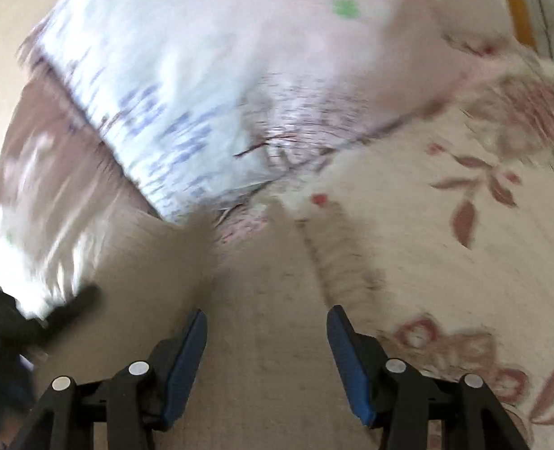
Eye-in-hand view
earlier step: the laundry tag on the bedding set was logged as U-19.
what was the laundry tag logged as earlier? the laundry tag was logged as U-19.
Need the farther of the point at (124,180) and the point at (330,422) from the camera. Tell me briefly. The point at (124,180), by depth.
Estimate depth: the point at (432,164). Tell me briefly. Its depth is about 202 mm.
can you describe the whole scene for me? a black gripper with blue tips reaches in from the bottom over a cream sheet with a reddish-brown floral pattern. pillows in patterned covers rest toward the top and left, and a plain beige piece of fabric lies between the fingers. part of the view on the left is blurry.
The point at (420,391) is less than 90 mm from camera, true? Yes.
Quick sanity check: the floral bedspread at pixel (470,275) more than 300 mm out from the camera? No.
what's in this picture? a gripper with blue-tipped fingers is over a bed with patterned fabric and pillows.
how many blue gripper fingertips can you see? two blue fingertips
